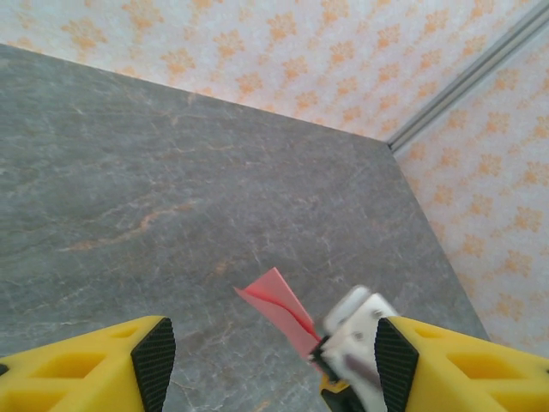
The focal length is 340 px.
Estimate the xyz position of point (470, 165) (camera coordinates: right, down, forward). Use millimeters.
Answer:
(477, -99, 799)

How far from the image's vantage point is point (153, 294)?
386 millimetres

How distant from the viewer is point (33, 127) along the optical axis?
422 mm

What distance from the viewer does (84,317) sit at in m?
0.339

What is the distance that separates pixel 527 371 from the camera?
0.204ft

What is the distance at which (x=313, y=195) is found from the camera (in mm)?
632

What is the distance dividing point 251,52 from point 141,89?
20.4cm

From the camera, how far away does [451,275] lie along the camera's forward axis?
724 millimetres

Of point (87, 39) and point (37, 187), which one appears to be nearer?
point (37, 187)

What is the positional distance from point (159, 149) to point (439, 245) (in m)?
0.635

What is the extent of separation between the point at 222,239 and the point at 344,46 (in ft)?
1.460

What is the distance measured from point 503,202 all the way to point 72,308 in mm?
821

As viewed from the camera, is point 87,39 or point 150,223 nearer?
point 150,223

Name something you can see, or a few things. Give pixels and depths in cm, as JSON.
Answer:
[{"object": "grey table", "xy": [171, 172], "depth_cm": 49.4}]

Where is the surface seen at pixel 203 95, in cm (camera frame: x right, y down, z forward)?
(-12.4, -20.7, 62.8)

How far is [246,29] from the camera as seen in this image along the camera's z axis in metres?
0.565

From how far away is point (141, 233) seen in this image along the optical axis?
1.374 ft
